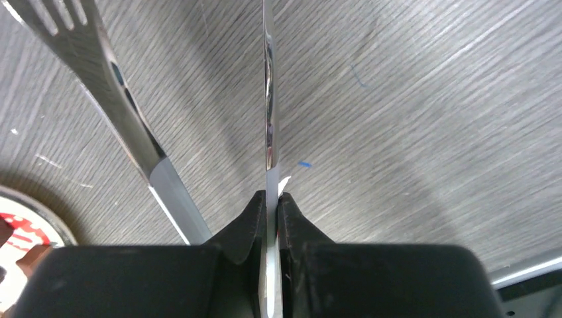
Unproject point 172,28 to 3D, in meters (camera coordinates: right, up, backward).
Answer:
(-0.050, 0.063, -0.134)

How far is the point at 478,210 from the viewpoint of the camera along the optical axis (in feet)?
0.570

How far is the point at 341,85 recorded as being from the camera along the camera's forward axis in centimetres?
14.1

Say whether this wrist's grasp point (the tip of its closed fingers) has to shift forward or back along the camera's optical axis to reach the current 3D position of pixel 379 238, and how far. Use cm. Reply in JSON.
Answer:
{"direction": "forward", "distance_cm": 4.5}

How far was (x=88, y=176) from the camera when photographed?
190 millimetres

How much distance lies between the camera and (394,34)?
127mm

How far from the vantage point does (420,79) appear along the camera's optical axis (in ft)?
0.446

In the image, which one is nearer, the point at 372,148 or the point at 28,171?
the point at 372,148

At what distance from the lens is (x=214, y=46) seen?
5.39 inches

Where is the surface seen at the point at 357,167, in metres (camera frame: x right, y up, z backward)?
(0.046, -0.003, -0.166)

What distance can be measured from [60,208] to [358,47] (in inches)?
9.03

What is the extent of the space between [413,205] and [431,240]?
3.5 centimetres

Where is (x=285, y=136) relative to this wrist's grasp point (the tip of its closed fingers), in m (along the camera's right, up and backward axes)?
(0.008, 0.033, -0.010)

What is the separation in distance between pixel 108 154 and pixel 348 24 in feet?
0.516

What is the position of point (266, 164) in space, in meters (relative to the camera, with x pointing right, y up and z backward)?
(-0.006, -0.001, -0.167)

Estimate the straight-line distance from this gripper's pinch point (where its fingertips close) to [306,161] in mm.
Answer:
32

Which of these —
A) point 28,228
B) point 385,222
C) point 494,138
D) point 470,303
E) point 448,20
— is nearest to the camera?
point 470,303

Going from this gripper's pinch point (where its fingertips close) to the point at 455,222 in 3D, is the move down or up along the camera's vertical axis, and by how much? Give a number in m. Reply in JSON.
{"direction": "down", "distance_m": 0.020}

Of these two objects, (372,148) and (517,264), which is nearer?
(372,148)

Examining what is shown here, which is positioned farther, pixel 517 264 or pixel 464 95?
pixel 517 264

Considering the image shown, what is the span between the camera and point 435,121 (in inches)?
5.76

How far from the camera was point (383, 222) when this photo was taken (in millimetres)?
186

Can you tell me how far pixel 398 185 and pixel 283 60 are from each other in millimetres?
98

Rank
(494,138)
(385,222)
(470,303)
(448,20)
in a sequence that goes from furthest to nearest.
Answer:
1. (385,222)
2. (494,138)
3. (448,20)
4. (470,303)

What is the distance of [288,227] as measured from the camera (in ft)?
0.306

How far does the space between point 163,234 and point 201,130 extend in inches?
3.84

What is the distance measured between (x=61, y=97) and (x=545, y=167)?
0.270 metres
